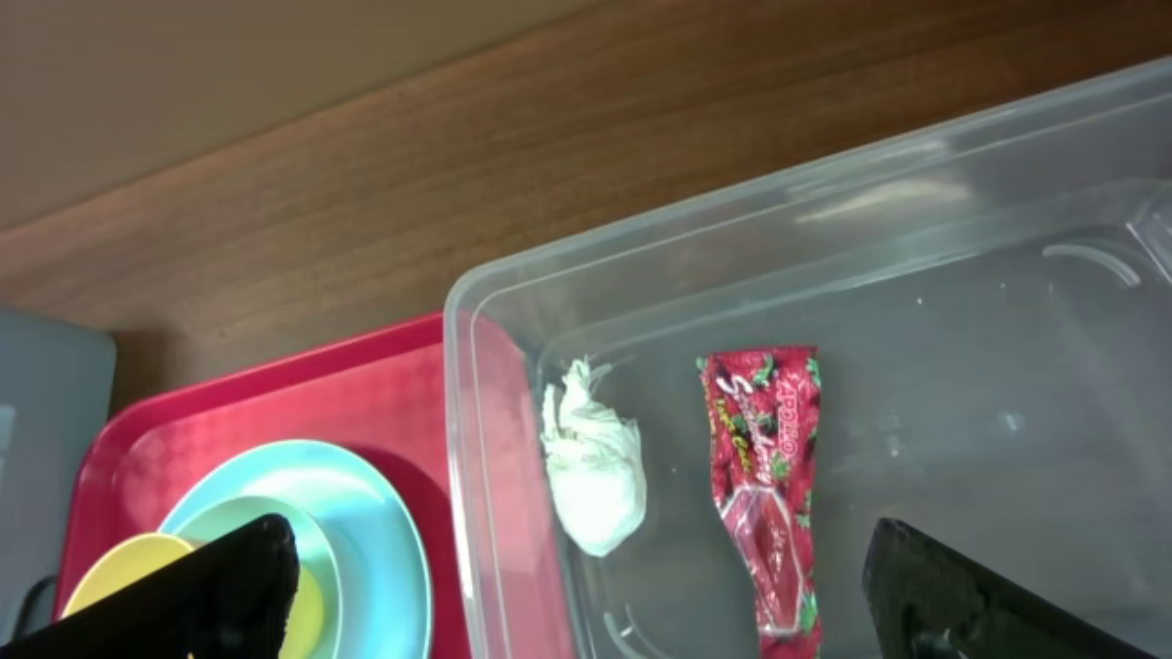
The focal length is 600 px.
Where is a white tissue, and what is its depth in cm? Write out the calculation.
Pixel: (588, 438)
Opposite edges: (579, 360), (607, 554)
Apparent span = sqrt((607 - 579)^2 + (554 - 360)^2) = 196 px
Physical span: about 9.1 cm
Distance from the camera = focal length * physical span / apparent span = 600 * 9.1 / 196 = 27.9 cm
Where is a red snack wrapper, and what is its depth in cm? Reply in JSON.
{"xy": [762, 383], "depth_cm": 28.1}
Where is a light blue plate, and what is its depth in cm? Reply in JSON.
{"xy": [303, 473], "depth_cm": 33.6}
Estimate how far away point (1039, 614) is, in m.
0.063
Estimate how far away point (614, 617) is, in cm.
27.4
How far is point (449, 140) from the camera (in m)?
0.416
